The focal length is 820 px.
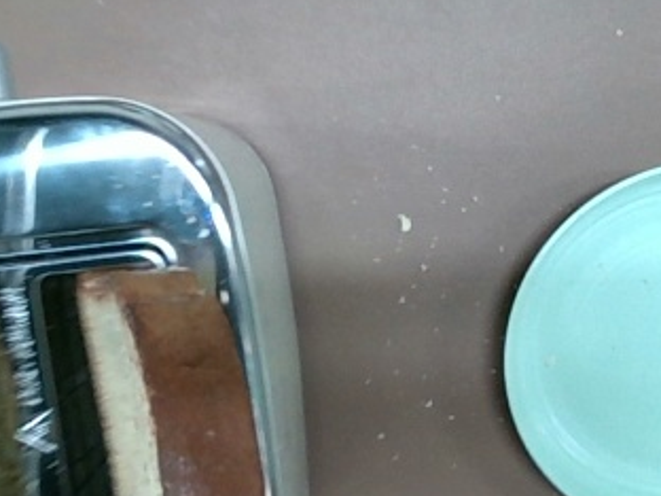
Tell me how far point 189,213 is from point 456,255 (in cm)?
21.6

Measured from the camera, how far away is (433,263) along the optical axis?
0.445 m

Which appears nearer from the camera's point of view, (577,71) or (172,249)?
(172,249)

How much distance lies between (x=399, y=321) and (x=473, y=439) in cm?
7.9

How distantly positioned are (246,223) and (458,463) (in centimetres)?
23.1

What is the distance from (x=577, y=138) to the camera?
0.439 metres

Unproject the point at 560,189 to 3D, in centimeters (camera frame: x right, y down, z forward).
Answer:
(12.0, -3.0, 44.1)

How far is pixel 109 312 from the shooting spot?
0.211 metres

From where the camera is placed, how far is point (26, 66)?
43.4 cm

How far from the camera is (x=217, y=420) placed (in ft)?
0.468

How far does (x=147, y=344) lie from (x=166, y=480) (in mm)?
25

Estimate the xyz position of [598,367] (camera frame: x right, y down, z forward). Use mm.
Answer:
(142, 64, 443)

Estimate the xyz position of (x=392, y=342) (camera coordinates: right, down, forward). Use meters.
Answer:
(0.033, 0.052, 0.449)

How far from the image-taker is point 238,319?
264 mm

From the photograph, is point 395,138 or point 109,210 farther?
point 395,138

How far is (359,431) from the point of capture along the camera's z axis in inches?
17.90

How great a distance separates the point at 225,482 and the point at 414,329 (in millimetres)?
315

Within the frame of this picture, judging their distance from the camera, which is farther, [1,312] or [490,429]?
[490,429]

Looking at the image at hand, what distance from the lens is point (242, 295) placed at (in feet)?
0.873

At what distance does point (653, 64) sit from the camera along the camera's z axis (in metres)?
0.435

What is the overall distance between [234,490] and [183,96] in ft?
1.067
